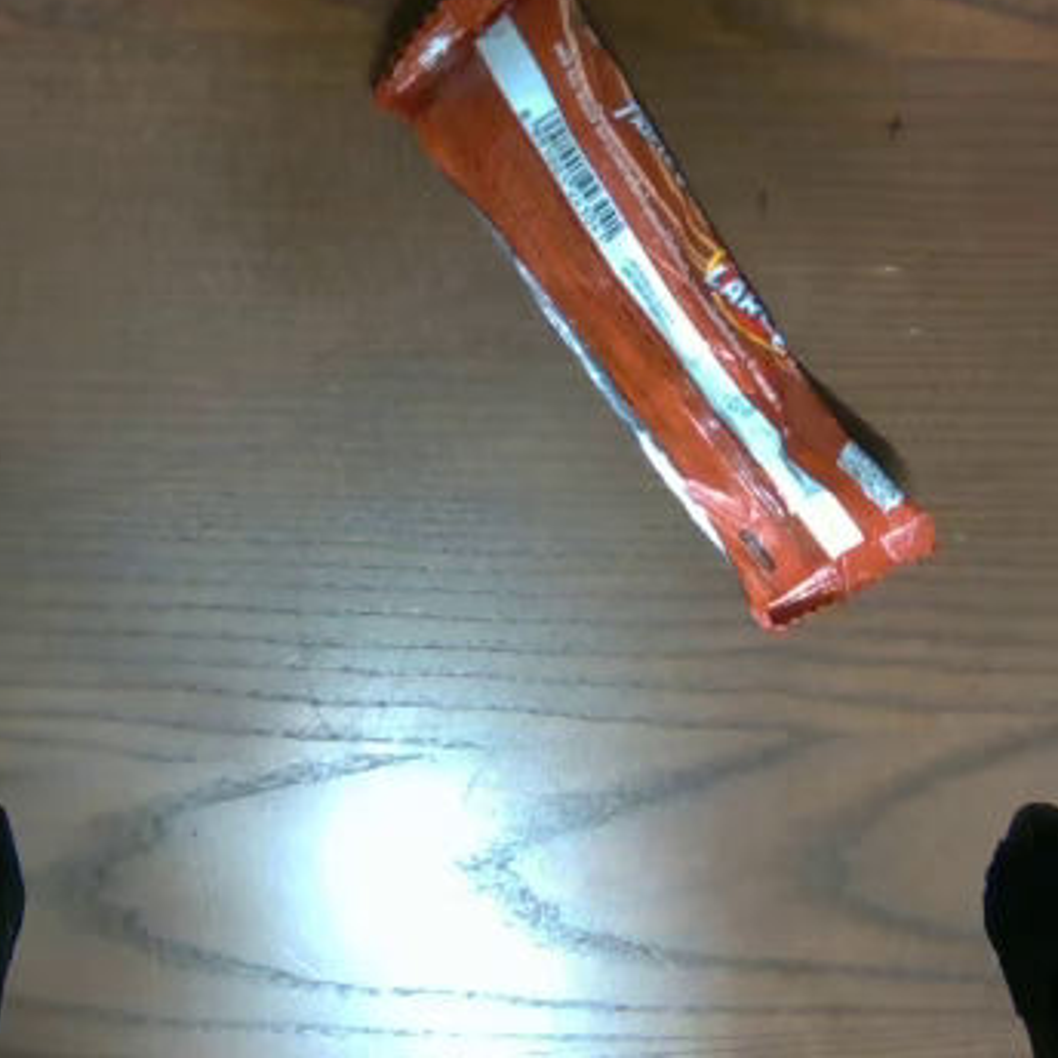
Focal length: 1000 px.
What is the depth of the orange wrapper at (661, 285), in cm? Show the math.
Real size ≈ 4.5 cm
Endpoints: (569, 346), (721, 246)
Apparent size = sqrt((721 - 569)^2 + (346 - 246)^2) = 182 px
Distance = focal length * real size / apparent size = 1000 * 4.5 / 182 = 24.7 cm
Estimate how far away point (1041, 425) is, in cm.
27.1
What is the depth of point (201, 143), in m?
0.23
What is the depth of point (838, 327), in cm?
25.9
